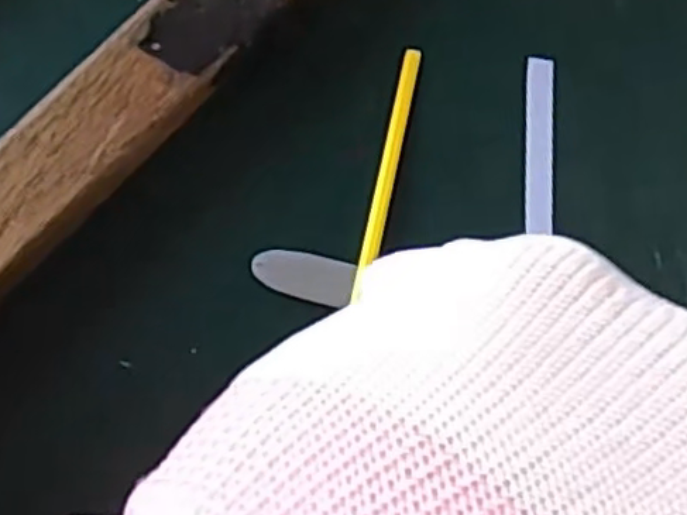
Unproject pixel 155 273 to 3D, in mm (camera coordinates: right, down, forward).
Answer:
(-54, 4, 248)

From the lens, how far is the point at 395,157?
0.255 metres

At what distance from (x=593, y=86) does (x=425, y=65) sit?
52mm

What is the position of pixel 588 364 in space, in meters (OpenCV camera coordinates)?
(0.026, 0.011, 0.101)

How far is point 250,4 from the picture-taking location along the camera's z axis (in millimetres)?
233

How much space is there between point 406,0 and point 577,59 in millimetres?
55

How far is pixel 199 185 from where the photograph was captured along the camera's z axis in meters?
0.252

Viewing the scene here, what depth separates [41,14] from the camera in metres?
0.250

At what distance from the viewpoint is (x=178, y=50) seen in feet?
0.751

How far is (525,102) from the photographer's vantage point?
26.6 cm

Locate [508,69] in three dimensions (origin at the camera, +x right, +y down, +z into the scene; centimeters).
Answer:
(4.8, -5.6, 26.5)

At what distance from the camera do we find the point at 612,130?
271mm

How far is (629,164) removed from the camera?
27.0 cm

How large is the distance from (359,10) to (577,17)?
0.068m

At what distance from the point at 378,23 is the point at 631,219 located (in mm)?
94

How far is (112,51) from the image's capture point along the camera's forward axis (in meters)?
0.226
